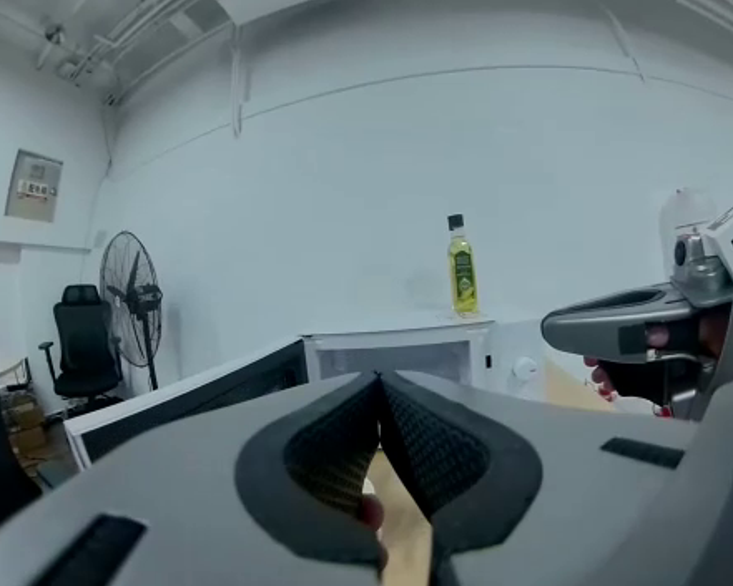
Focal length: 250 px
Is the spot at 190,70 nearer to the camera than the spot at 559,117, or the other way round? Reply in plain English.
It looks like the spot at 559,117 is nearer.
Is it more than 50 centimetres from the camera to the spot at 338,112?
Yes.
Camera-wise, the spot at 231,191 or the spot at 366,161, which is closer? Reply in plain English.
The spot at 366,161 is the nearer one.
In three-dimensional space, how far apart are the spot at 190,70 and the spot at 338,112? Reply in plain English.
My estimate is 152.8 centimetres.
I'd like to know the distance between the spot at 442,37 and the spot at 265,253. Reply in plain English.
About 161.1 centimetres.
